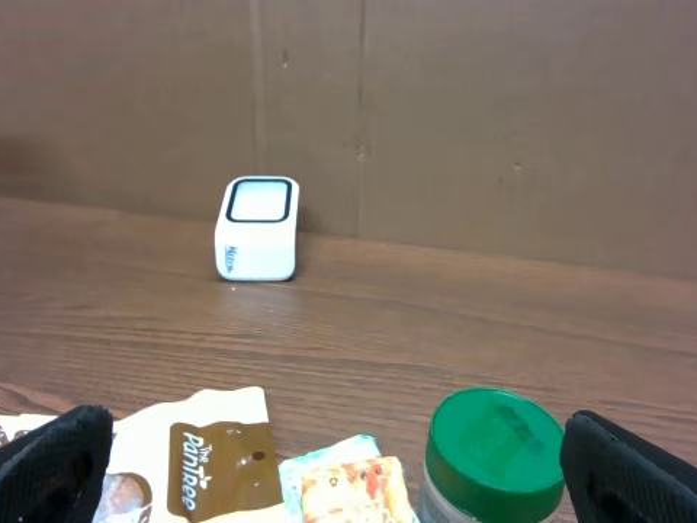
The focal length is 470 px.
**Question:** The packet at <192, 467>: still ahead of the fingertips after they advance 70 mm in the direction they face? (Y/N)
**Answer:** Y

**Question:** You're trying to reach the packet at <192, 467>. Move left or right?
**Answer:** It's left for the packet at <192, 467>.

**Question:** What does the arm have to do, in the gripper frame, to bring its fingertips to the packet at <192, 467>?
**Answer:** Move the gripper 87 mm to the left, 156 mm down and 129 mm forward.

